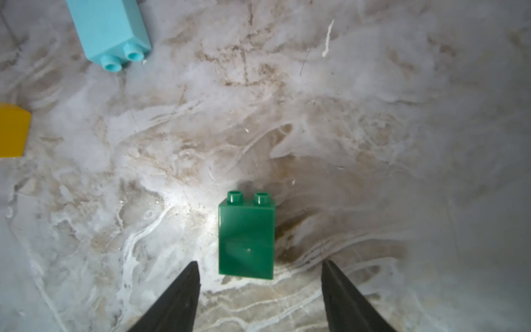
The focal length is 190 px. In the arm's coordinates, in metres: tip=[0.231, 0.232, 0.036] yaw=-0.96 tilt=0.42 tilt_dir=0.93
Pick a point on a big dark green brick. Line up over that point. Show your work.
Big dark green brick: at (246, 218)
Where the gripper would land: (264, 264)
Gap right in the image ≈ -0.009 m
Gap up in the image ≈ 0.024 m
Image right, in the arm's axes = (cos(yaw), sin(yaw)) = (cos(-0.96), sin(-0.96)) = (0.574, -0.819)
Image up, in the arm's axes = (-sin(yaw), cos(yaw)) = (0.819, 0.574)
Move = gap right × image right + gap up × image up = -0.009 × (0.574, -0.819) + 0.024 × (0.819, 0.574) = (0.014, 0.021) m
Goal = tip + move = (0.231, 0.232) + (0.014, 0.021) = (0.245, 0.253) m
Length of the move = √(0.014² + 0.021²) = 0.025 m
Lined up to begin with (within 0.02 m)? 0.025 ≥ 0.02, so no
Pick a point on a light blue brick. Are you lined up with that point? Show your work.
Light blue brick: at (107, 21)
Where the gripper would land: (264, 264)
Gap right in the image ≈ -0.085 m
Gap up in the image ≈ 0.122 m
Image right, in the arm's axes = (cos(yaw), sin(yaw)) = (cos(-0.96), sin(-0.96)) = (0.574, -0.819)
Image up, in the arm's axes = (-sin(yaw), cos(yaw)) = (0.819, 0.574)
Move = gap right × image right + gap up × image up = -0.085 × (0.574, -0.819) + 0.122 × (0.819, 0.574) = (0.051, 0.140) m
Goal = tip + move = (0.231, 0.232) + (0.051, 0.140) = (0.282, 0.372) m
Length of the move = √(0.051² + 0.140²) = 0.149 m
Lined up (within 0.02 m)? 0.149 ≥ 0.02, so no
